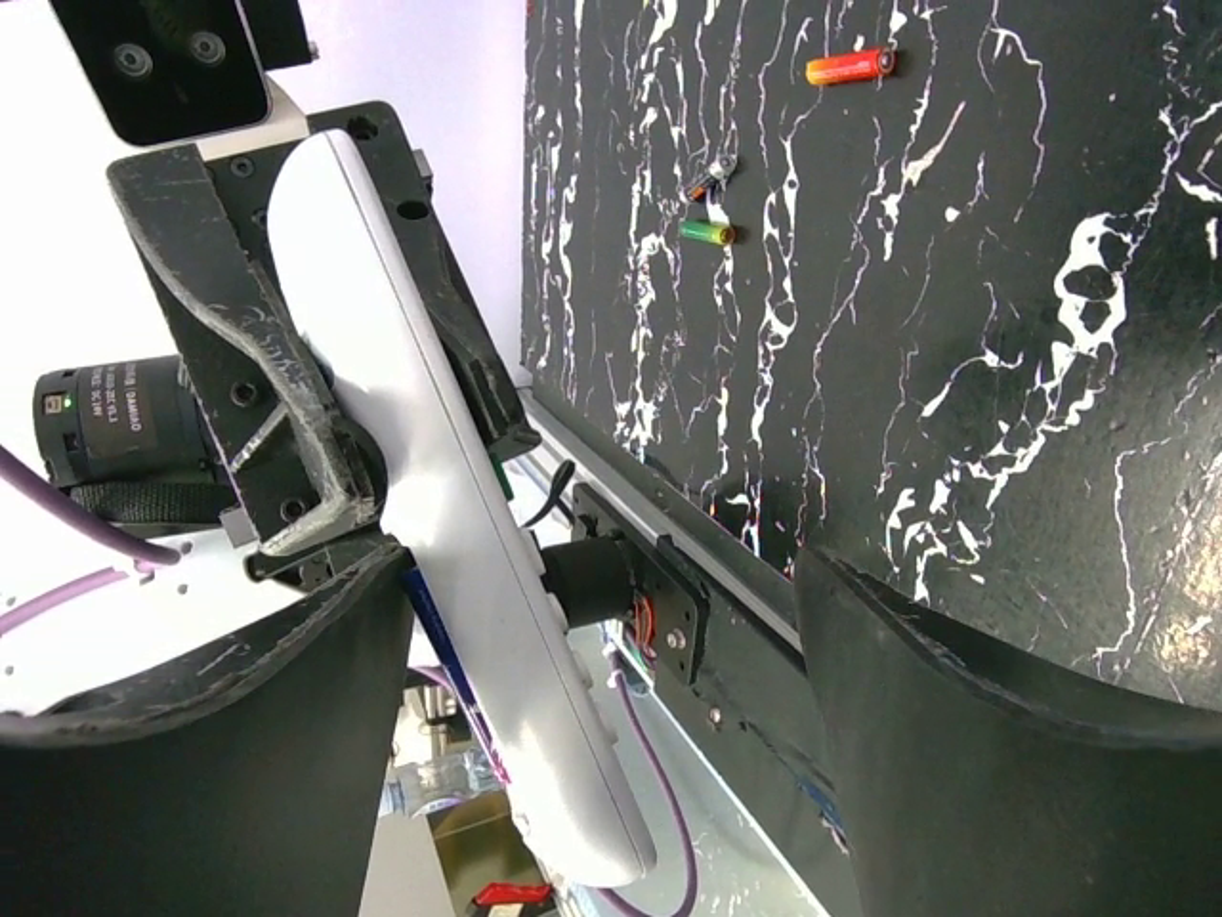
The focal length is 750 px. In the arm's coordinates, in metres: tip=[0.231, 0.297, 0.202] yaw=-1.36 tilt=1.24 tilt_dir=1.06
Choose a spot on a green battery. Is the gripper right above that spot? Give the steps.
Green battery: pixel (718, 234)
Spot straight below the gripper: (1171, 475)
Error right in the picture ≈ -0.231 m
Error up in the picture ≈ 0.092 m
Picture right, in the arm's axes = (cos(yaw), sin(yaw)) = (cos(-1.36), sin(-1.36)) = (0.209, -0.978)
Picture up, in the arm's axes = (-sin(yaw), cos(yaw)) = (0.978, 0.209)
Move = error right × picture right + error up × picture up = -0.231 × (0.209, -0.978) + 0.092 × (0.978, 0.209) = (0.042, 0.245) m
Goal = tip + move = (0.231, 0.297) + (0.042, 0.245) = (0.273, 0.542) m
Distance to move = √(0.042² + 0.245²) = 0.249 m
Lined up (within 0.02 m)? 0.249 ≥ 0.02, so no
